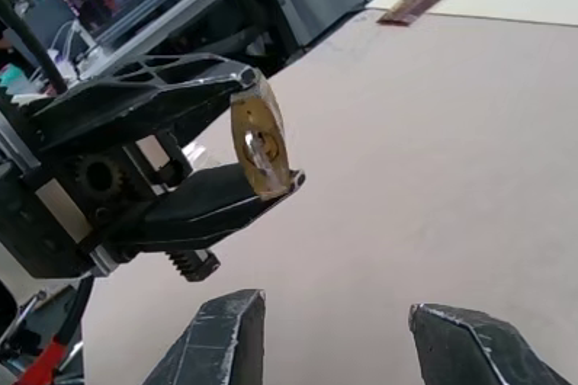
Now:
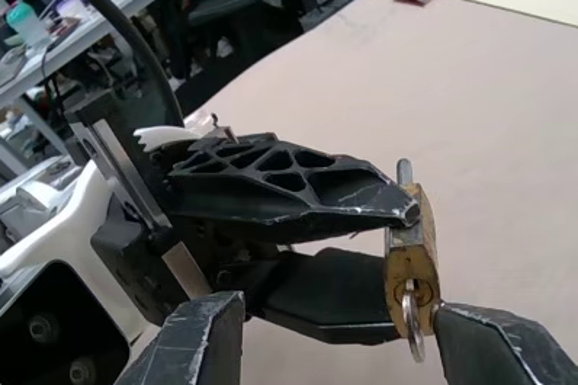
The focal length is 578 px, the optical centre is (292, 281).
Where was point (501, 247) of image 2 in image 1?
[517, 235]
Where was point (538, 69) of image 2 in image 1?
[531, 66]
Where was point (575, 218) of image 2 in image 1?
out of view
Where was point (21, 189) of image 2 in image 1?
moved
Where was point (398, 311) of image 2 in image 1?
moved
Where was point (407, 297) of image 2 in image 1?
moved
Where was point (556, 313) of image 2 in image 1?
out of view
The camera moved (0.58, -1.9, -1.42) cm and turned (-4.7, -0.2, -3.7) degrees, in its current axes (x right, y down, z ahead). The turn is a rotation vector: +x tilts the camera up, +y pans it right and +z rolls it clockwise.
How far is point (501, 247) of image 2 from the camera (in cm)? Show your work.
In image 1: (517, 235)
Lens distortion: small
Corrected for the turn = (517, 235) rotated by (4.7, 0.2, 3.7) degrees = (525, 202)
Disparity in y = 202 - 247 = -45 px
Pixels from centre = 202 - 281 = -79 px
Depth = (focal length * move down - pixels from centre * move ahead) / disparity = (578 * (-1.9) - (-79) * (-1.42)) / (-45) = (-1098.2 - 112.18) / (-45) = -1210.38 / (-45) = 26.9 cm
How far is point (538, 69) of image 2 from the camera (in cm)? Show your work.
In image 1: (531, 66)
Lens distortion: small
Corrected for the turn = (531, 66) rotated by (4.7, 0.2, 3.7) degrees = (557, 27)
Disparity in y = 27 - 69 = -42 px
Pixels from centre = 27 - 281 = -254 px
Depth = (focal length * move down - pixels from centre * move ahead) / disparity = (578 * (-1.9) - (-254) * (-1.42)) / (-42) = (-1098.2 - 360.68) / (-42) = -1458.88 / (-42) = 34.7 cm
